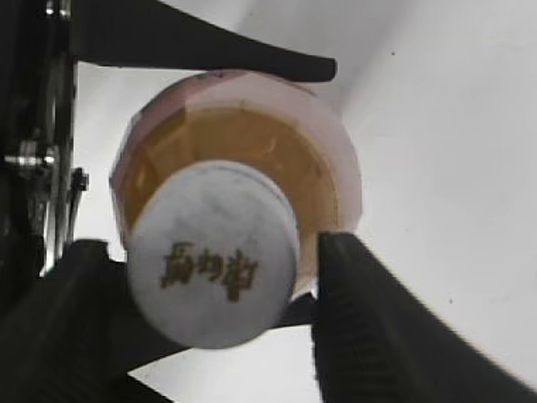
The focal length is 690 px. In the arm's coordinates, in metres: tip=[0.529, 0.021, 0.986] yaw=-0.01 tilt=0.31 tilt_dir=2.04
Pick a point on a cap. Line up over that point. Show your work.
Cap: at (214, 272)
Going straight down, the gripper lands at: (212, 288)
Error right in the picture ≈ 0.002 m
Error up in the picture ≈ 0.007 m
Picture right, in the arm's axes = (cos(yaw), sin(yaw)) = (cos(-0.01), sin(-0.01)) = (1.000, -0.010)
Picture up, in the arm's axes = (-sin(yaw), cos(yaw)) = (0.010, 1.000)
Move = error right · picture right + error up · picture up = 0.002 · (1.000, -0.010) + 0.007 · (0.010, 1.000) = (0.002, 0.007) m
Goal = tip + move = (0.529, 0.021) + (0.002, 0.007) = (0.531, 0.028) m
Length of the move = √(0.002² + 0.007²) = 0.007 m
Lined up before moving (within 0.02 m)? 0.007 < 0.02, so yes
